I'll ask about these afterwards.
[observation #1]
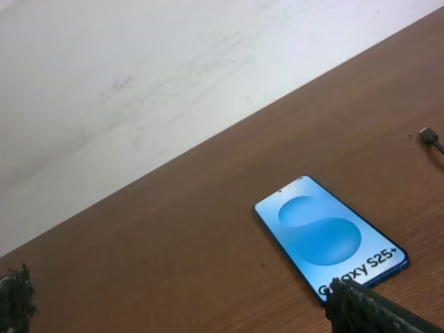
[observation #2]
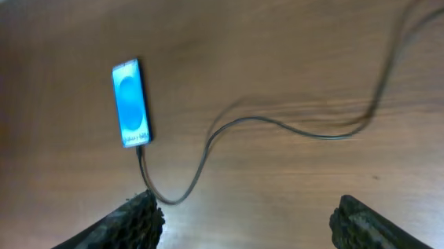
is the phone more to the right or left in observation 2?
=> left
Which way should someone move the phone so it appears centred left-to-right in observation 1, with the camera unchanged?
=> left
